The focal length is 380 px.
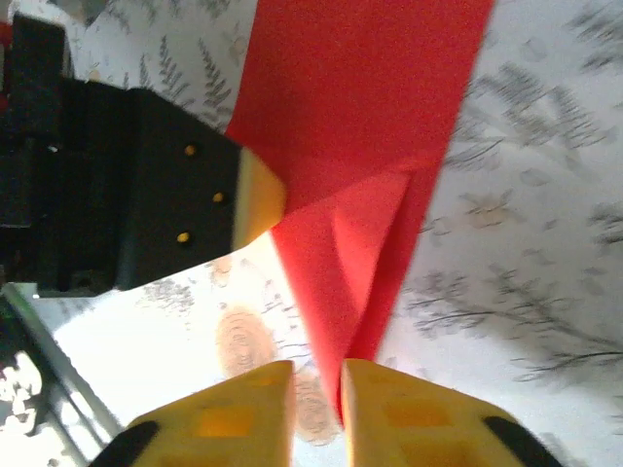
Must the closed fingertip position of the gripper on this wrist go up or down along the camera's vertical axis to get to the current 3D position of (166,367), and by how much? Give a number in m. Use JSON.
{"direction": "down", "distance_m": 0.041}

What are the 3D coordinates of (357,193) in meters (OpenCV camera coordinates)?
(0.016, -0.015, 0.140)

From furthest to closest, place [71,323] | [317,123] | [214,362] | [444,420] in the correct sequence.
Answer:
1. [71,323]
2. [214,362]
3. [317,123]
4. [444,420]

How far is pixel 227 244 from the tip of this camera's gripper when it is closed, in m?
0.055

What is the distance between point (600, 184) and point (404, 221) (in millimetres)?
56

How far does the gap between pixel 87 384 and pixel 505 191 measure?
0.294 metres

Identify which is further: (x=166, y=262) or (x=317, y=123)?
(x=317, y=123)

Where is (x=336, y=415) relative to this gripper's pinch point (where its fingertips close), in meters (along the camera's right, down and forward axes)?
(0.008, 0.039, 0.061)

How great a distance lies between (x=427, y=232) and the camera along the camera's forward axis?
0.425 ft

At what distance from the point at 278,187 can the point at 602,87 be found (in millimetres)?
107

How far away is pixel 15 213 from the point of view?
7.8 cm

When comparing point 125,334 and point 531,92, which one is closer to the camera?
point 531,92

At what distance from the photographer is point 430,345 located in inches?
5.17

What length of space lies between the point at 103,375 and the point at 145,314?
72 millimetres

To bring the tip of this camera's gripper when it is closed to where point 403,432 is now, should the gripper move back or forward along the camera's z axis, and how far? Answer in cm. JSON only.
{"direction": "back", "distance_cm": 3.3}

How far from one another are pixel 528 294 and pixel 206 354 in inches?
5.97

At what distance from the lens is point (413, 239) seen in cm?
13.2

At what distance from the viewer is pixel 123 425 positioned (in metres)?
0.245

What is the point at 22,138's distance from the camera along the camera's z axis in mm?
79

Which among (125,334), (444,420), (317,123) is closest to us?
(444,420)

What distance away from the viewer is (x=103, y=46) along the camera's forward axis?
0.230 meters

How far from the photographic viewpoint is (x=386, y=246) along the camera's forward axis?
0.446 ft

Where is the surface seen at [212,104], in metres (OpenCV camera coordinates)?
(-0.049, -0.062, 0.182)

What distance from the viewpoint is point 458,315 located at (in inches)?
4.95

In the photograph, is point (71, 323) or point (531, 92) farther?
point (71, 323)

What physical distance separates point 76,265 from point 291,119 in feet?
0.310

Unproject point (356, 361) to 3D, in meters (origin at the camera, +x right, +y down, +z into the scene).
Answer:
(0.010, 0.029, 0.086)
